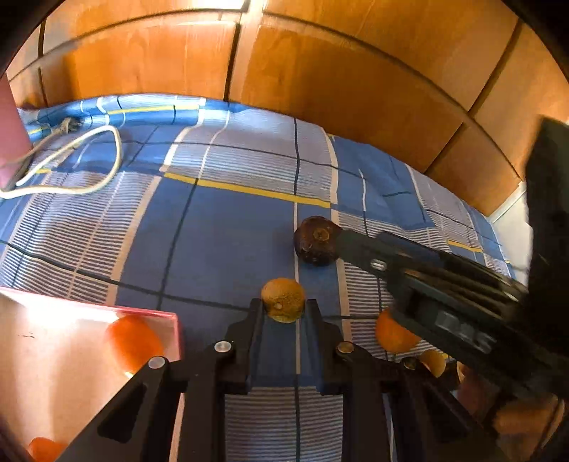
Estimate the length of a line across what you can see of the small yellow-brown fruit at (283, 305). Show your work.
True size ≈ 2.7 cm
Edges: (283, 277), (283, 323)
Apparent size = 323 - 277 = 46 px
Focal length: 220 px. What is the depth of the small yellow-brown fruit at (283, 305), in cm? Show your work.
Depth = focal length × true size / apparent size = 220 × 2.7 / 46 = 12.9 cm
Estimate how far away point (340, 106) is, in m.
0.263
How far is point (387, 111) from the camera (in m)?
0.262
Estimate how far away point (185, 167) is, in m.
0.187
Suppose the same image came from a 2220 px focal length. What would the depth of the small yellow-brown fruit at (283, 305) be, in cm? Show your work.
Depth = focal length × true size / apparent size = 2220 × 2.7 / 46 = 130.3 cm
